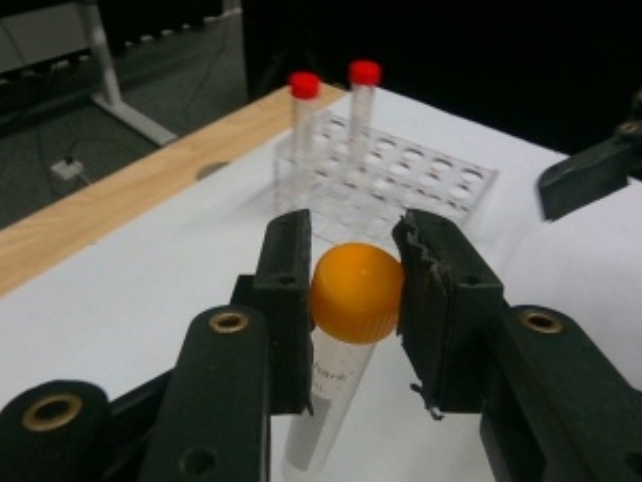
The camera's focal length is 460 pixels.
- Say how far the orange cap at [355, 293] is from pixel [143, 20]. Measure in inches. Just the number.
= 96.6
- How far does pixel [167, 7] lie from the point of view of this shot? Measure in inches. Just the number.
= 86.8
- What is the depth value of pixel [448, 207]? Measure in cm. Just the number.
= 32.0
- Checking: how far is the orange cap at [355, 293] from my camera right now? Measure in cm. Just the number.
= 8.9
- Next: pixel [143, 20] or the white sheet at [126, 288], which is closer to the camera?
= white sheet at [126, 288]
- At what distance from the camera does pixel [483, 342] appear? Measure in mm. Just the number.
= 76
